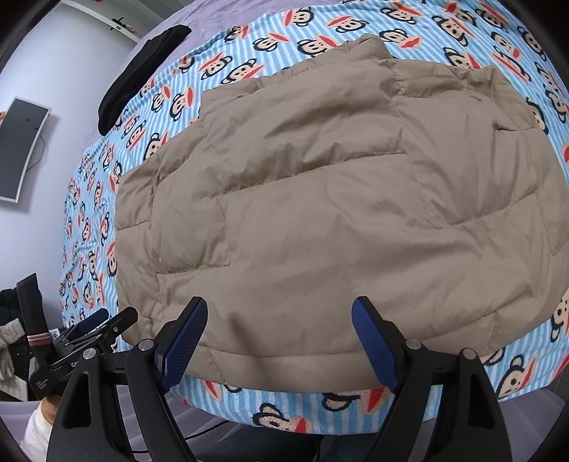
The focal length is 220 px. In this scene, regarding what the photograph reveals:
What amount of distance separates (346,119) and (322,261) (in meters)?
0.102

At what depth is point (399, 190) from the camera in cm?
11.5

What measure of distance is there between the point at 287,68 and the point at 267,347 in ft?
1.152

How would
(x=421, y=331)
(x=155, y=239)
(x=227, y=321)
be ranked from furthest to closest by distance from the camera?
(x=155, y=239) → (x=227, y=321) → (x=421, y=331)

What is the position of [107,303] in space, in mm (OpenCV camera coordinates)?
(-351, 125, 332)

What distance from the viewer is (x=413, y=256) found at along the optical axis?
109 millimetres

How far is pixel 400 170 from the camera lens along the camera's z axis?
0.381 feet

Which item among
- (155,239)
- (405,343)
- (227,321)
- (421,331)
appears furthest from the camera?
(155,239)

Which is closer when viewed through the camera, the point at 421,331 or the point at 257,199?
the point at 421,331

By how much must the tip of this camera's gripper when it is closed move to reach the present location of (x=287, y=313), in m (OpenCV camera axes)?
(0.004, 0.009, 0.007)

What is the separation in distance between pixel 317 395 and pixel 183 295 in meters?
0.150

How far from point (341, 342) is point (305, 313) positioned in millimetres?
30

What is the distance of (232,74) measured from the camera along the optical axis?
0.944 ft

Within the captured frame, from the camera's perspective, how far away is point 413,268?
10.9 cm

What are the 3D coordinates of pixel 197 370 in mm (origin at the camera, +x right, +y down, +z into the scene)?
(-78, 123, 173)

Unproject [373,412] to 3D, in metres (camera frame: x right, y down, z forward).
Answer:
(0.079, 0.142, 0.128)

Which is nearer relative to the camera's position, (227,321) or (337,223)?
(337,223)

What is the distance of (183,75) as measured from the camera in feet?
1.122

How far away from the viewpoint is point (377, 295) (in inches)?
4.59

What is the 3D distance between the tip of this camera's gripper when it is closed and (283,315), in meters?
0.014

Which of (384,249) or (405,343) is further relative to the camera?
(384,249)

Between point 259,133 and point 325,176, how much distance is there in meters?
0.064

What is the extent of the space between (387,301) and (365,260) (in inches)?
1.11

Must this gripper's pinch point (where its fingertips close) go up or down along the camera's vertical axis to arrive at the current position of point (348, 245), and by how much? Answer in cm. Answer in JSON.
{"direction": "up", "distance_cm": 3.5}

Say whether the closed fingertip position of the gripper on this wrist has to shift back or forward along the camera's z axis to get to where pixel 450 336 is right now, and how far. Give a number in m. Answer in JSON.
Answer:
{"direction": "back", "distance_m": 0.038}

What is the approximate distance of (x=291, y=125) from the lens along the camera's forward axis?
0.480 feet

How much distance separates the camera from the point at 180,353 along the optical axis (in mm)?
76
